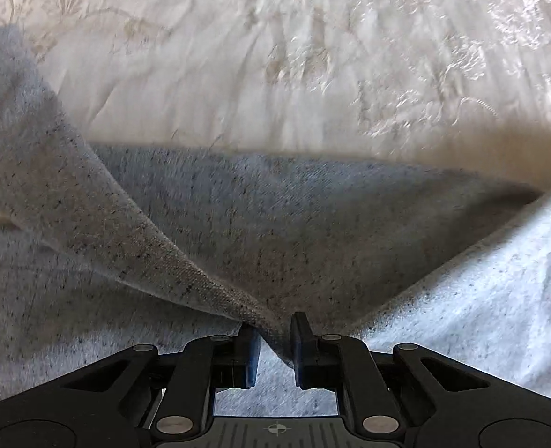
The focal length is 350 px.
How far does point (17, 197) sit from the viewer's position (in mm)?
154

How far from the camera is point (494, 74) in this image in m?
0.297

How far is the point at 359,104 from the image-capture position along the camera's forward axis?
264mm

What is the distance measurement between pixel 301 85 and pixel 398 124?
8.3 centimetres

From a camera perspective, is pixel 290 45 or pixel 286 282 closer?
pixel 286 282

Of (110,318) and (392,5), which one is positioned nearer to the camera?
(110,318)

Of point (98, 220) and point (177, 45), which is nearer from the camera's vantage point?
point (98, 220)

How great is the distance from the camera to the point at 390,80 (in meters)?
0.274

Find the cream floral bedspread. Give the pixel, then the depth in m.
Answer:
(326, 37), 0.275 m

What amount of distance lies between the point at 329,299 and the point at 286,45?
0.205 metres

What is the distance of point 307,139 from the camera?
0.826 feet

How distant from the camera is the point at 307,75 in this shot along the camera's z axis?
0.865ft

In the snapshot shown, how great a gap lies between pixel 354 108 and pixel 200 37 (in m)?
0.140

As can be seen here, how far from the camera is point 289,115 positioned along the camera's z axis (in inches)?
10.01

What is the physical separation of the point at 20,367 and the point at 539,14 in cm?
72.3

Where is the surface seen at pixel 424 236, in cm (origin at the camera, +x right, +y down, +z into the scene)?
(10.5, 0.8, 23.3)

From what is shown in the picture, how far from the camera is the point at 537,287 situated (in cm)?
23.4

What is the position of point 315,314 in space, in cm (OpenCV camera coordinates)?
(2.5, 5.5, 21.0)
